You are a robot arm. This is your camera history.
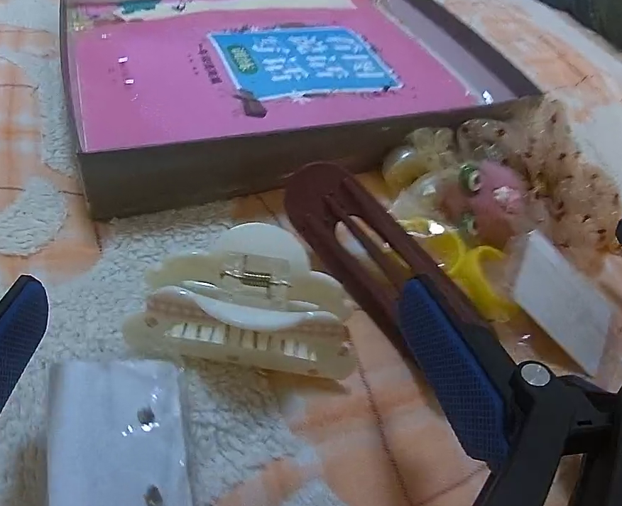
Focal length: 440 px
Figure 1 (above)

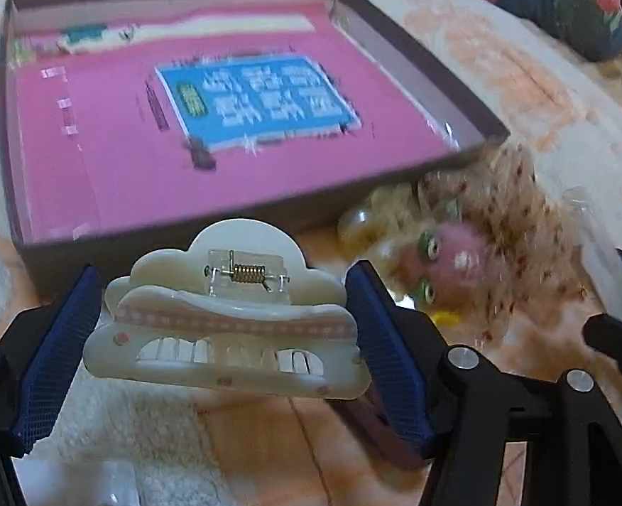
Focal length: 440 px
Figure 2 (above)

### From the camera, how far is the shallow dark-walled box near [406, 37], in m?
Roughly 0.328 meters.

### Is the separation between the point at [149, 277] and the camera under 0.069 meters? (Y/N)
N.

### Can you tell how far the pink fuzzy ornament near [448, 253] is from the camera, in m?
Roughly 0.197 meters.

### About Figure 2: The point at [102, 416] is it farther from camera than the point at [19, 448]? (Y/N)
Y.

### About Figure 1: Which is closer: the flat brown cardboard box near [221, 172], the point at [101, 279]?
The point at [101, 279].

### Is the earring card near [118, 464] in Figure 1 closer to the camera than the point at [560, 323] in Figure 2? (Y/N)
Y.

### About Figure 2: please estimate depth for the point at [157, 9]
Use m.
Roughly 0.288 meters.

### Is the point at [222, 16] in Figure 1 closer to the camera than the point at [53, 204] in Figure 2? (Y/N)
N.

